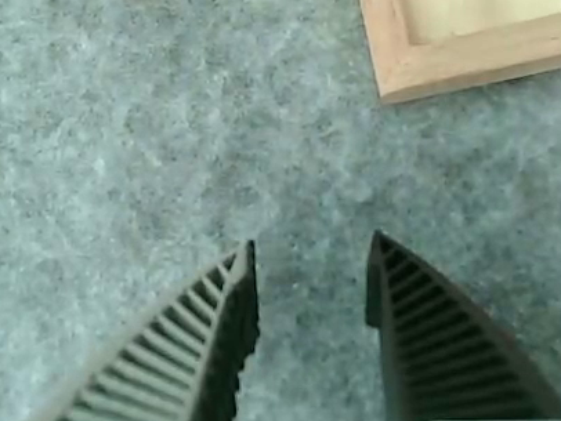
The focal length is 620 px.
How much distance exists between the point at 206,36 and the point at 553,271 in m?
0.104

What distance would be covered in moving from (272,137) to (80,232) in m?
0.055

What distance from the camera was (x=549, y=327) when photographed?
13.4 cm

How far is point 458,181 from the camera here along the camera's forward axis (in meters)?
0.144

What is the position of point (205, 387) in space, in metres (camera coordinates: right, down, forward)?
(-0.011, 0.025, 0.091)

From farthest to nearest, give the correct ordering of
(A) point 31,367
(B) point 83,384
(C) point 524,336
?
(A) point 31,367 → (C) point 524,336 → (B) point 83,384

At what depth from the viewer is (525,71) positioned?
0.470 feet

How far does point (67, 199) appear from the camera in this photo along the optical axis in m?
0.167

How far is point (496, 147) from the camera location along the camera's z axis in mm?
143

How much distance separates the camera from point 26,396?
16.0 cm

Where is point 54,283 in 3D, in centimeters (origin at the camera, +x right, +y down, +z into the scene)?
(-5.7, 1.8, 16.4)

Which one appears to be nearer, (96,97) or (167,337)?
(167,337)

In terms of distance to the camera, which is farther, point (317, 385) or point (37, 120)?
point (37, 120)

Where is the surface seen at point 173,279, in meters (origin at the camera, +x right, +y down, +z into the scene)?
(-0.026, 0.017, 0.157)

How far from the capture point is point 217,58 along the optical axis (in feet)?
0.536

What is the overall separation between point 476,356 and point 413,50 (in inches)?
3.11

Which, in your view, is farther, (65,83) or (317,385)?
(65,83)

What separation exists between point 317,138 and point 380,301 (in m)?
0.056

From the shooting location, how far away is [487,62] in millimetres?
141

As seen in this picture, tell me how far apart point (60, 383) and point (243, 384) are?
0.152 feet

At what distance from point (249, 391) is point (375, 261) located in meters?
0.050

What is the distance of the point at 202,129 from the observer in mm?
161

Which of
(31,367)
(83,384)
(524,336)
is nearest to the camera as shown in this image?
(83,384)
